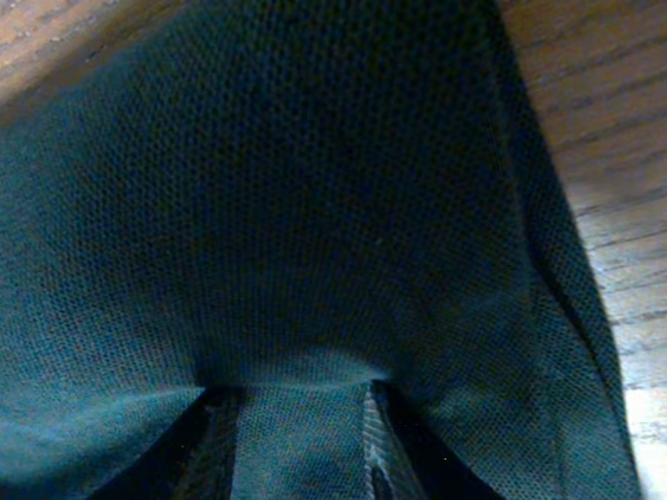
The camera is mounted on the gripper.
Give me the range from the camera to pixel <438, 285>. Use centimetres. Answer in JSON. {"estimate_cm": 7.4}
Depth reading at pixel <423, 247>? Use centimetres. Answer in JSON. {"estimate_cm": 7.1}
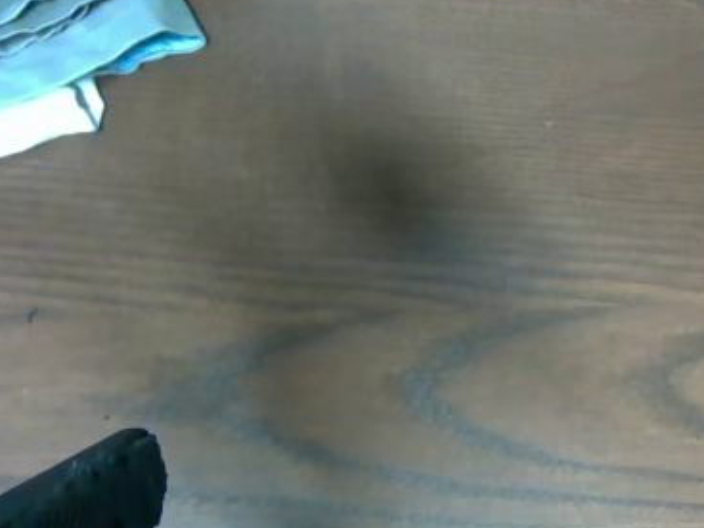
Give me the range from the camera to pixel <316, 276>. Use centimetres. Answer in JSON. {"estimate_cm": 28.9}
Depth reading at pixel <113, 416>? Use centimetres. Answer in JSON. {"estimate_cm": 27.4}
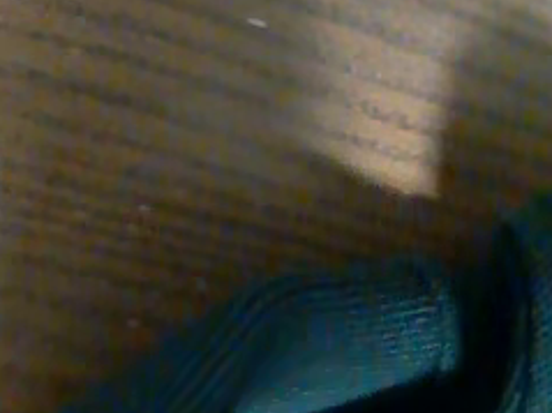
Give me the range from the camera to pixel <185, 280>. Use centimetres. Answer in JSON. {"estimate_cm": 10.5}
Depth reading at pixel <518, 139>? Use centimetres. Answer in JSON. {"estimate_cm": 11.4}
